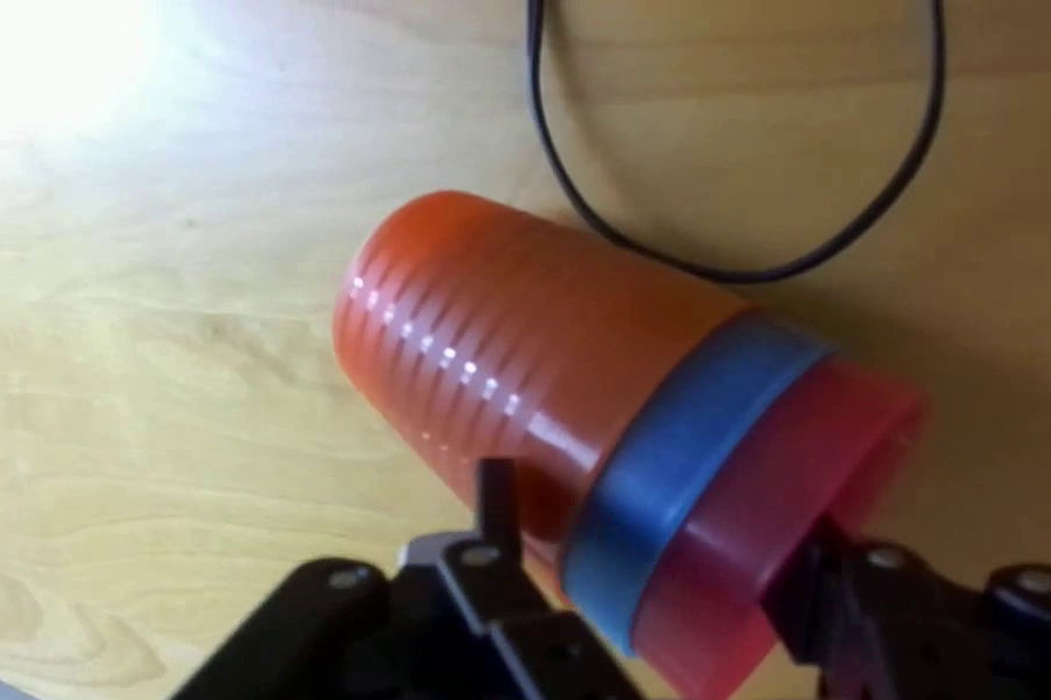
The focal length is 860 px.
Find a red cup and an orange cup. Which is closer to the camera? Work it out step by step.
Red cup: pixel (759, 503), depth: about 13.7 cm
Orange cup: pixel (526, 316), depth: about 16.8 cm
Compare the depths: 13.7 < 16.8
Closer to the camera: red cup
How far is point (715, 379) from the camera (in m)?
0.146
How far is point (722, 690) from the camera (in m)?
0.154
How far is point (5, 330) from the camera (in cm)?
37.1
